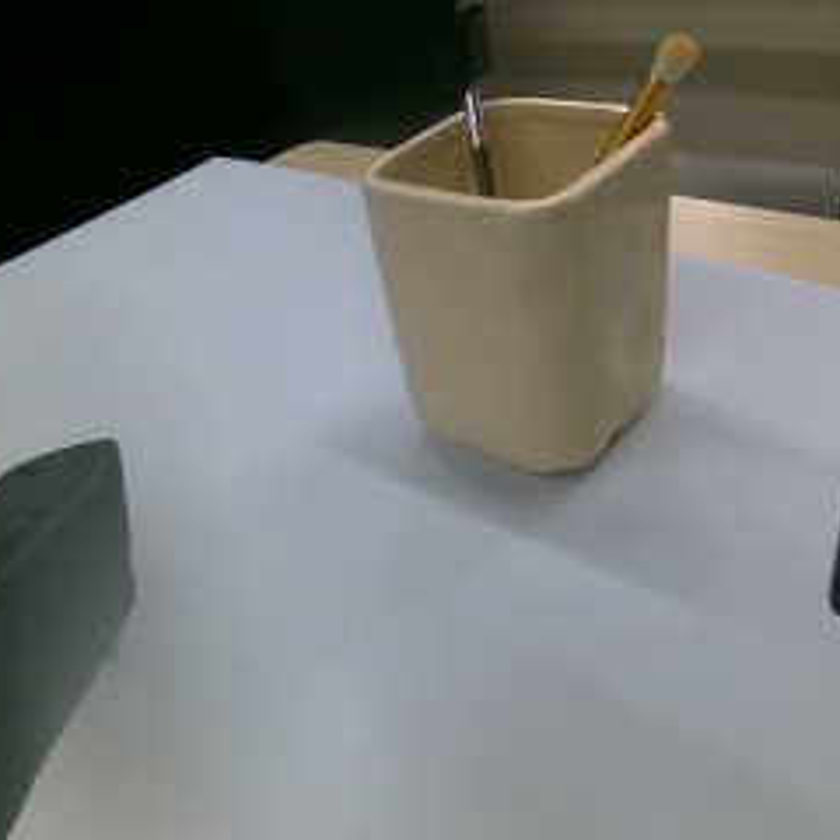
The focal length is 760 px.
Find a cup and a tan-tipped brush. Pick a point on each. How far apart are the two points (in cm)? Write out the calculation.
Cup: at (523, 271), depth ≈ 22.1 cm
Tan-tipped brush: at (677, 50), depth ≈ 23.1 cm
Gap across the image ≈ 8.5 cm
Depth gap = 23.1 - 22.1 = 1.0 cm
Straight-line distance = √(gap across the image² + depth gap²) = √(8.5² + 1.0²) = 8.6 cm
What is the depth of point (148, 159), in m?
1.02
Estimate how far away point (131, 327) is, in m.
0.44
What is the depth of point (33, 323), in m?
0.46
